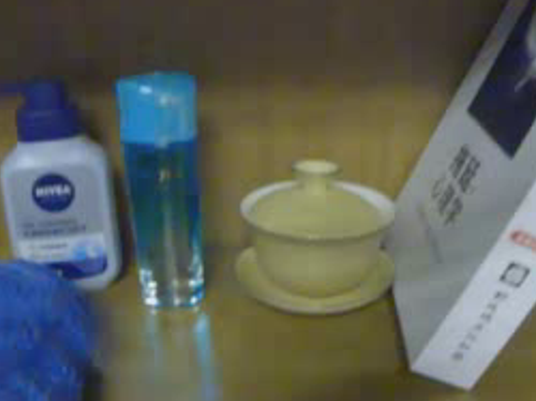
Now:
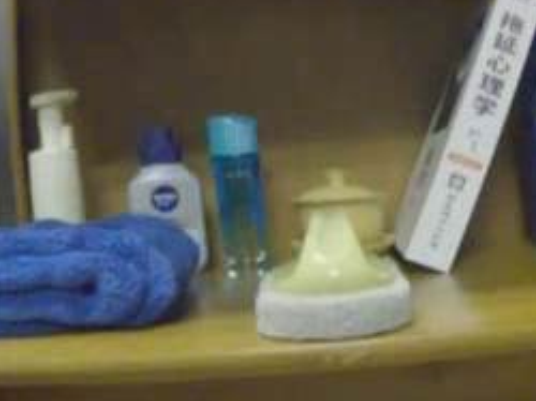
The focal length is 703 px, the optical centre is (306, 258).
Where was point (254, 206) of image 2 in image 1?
[185, 207]
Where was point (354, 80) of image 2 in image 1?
[358, 2]
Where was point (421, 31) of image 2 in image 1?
out of view
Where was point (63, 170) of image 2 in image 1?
out of view
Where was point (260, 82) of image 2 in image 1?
out of view
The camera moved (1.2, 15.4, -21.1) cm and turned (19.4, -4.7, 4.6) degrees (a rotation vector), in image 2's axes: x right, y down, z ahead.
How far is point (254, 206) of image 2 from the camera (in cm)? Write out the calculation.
Match in image 1: (185, 207)
Lens distortion: too large to triangulate
Depth ≈ 57.7 cm
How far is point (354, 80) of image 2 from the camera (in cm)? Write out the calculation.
Match in image 1: (358, 2)
Lens distortion: too large to triangulate
Depth ≈ 64.5 cm
